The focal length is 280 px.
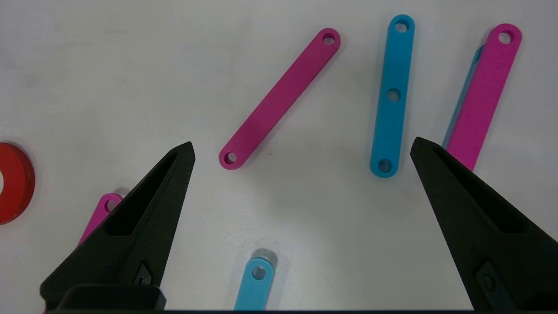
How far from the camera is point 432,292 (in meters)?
0.194

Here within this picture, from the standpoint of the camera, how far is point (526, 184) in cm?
19.4

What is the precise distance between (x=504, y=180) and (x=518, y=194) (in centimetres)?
1.3

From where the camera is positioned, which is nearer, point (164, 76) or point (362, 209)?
point (362, 209)

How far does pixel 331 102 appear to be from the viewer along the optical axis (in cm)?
21.0

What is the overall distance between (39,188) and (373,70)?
0.907 feet

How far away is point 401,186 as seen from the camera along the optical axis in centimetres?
20.1

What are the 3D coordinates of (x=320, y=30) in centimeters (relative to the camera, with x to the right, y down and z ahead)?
(3.0, -9.9, 21.5)

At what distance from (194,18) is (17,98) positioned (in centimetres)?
16.1

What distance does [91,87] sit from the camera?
0.227m

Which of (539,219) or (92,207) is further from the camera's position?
(92,207)

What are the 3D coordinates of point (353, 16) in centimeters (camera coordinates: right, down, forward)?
(5.5, -10.9, 21.4)

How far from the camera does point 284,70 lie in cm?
21.5

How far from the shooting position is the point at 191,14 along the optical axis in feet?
0.737

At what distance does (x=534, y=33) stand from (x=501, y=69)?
46mm

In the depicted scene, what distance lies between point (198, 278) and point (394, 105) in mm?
188

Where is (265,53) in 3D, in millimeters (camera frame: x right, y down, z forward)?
(-12, -82, 217)

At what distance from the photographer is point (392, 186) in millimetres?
202

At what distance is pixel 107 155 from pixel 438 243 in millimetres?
255

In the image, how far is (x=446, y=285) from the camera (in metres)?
0.194
